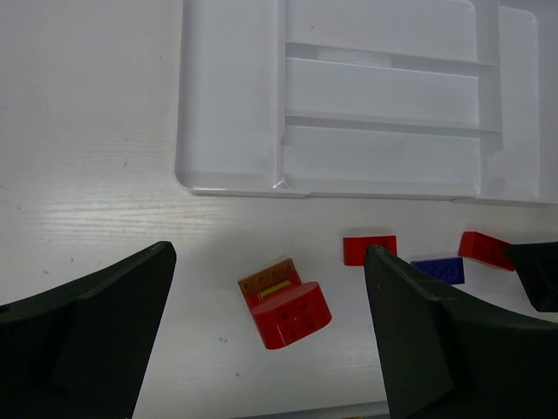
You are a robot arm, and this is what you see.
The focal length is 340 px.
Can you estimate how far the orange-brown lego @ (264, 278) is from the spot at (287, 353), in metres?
0.088 metres
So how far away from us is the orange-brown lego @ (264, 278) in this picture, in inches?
About 14.3 inches from the camera.
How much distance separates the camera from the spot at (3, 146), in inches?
I'd estimate 13.2 inches.
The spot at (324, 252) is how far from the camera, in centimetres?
Depth: 38.9 centimetres.
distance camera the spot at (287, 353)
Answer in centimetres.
Roughly 37.6 centimetres.
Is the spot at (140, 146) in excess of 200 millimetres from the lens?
yes
